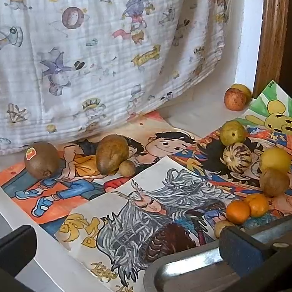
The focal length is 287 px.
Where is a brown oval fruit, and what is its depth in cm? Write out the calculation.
Position in the image: (112, 154)
Opposite edges: (97, 169), (124, 138)
Apparent span = sqrt((124 - 97)^2 + (169 - 138)^2) = 41 px
Real span ≈ 6.9 cm
Depth = focal length * real span / apparent span = 287 * 6.9 / 41 = 48.3 cm
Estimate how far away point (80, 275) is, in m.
0.281
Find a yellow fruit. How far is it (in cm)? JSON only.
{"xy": [275, 160], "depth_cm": 44.1}
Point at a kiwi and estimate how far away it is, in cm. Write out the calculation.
Position in the image: (41, 159)
Opposite edges: (25, 168), (58, 153)
Apparent span = sqrt((58 - 25)^2 + (168 - 153)^2) = 36 px
Real span ≈ 5.7 cm
Depth = focal length * real span / apparent span = 287 * 5.7 / 36 = 45.4 cm
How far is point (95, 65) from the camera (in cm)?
45.1
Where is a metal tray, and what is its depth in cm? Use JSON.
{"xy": [187, 271], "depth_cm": 29.5}
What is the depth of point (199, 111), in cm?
72.0
